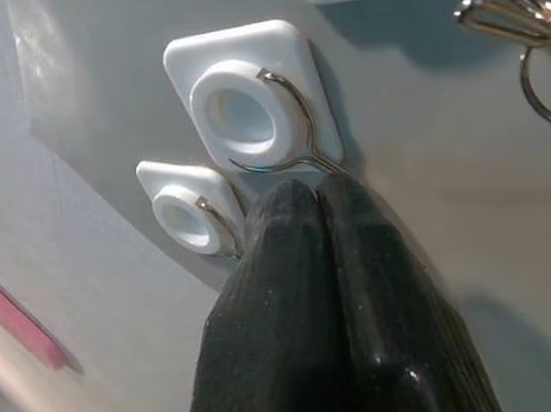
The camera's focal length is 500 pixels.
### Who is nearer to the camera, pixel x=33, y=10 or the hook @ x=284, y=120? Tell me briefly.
The hook @ x=284, y=120, it seems.

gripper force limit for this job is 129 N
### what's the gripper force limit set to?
129 N

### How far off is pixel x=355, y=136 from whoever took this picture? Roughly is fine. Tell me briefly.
12 centimetres, roughly.

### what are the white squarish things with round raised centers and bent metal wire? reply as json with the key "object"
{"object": "hooks"}

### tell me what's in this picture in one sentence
two dark gripper fingers are reaching up to a white hook with a bent metal wire, with a smaller similar one beside it, a bit of something pink at the left edge and some metal wire at the top right.

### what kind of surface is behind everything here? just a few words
a smooth, pale grey surface

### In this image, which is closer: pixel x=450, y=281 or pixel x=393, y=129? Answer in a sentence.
That would be pixel x=393, y=129.

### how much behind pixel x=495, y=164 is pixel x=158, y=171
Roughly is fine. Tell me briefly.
8 centimetres more distance.

